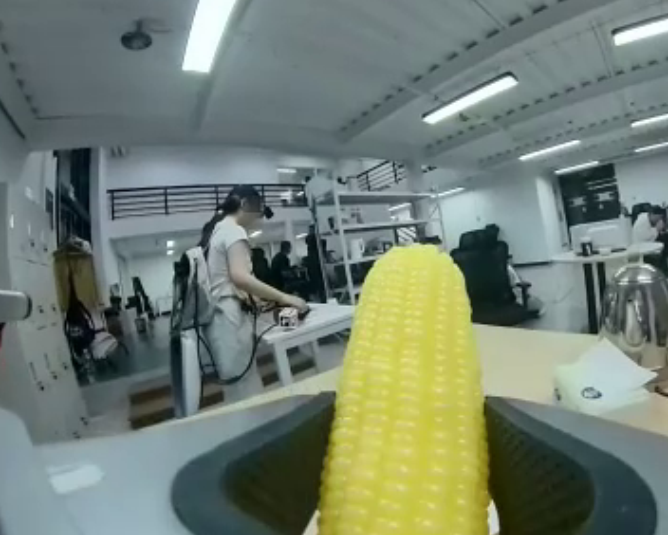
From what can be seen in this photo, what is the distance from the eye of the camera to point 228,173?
312.38 inches

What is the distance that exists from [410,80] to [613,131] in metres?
3.656

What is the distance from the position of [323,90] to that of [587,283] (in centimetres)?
319.4

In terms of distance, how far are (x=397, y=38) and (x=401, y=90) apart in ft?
2.851

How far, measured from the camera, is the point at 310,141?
12.359 ft

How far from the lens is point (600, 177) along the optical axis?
3.257 m

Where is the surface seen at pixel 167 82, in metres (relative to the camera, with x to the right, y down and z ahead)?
(-1.602, -1.620, 2.282)

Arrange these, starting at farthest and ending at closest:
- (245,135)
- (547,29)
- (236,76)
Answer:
(245,135) → (236,76) → (547,29)

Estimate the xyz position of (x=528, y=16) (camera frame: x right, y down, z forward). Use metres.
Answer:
(1.461, -2.125, 1.495)

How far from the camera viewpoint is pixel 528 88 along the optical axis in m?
2.624

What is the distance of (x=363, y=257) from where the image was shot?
3567mm

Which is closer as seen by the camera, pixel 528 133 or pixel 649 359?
pixel 649 359

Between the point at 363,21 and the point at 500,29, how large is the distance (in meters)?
1.209

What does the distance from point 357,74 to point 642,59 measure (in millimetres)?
3353

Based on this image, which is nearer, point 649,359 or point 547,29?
point 649,359

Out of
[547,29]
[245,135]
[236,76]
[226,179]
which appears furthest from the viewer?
[226,179]

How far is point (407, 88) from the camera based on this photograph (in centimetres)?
257.2

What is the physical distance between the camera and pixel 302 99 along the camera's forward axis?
2.966m

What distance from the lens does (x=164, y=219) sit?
7.458 meters

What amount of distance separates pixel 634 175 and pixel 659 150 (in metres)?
0.594

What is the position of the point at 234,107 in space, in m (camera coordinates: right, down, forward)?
(-1.158, -1.711, 2.930)

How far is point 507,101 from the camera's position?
2.986 meters

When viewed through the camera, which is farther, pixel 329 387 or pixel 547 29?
pixel 547 29
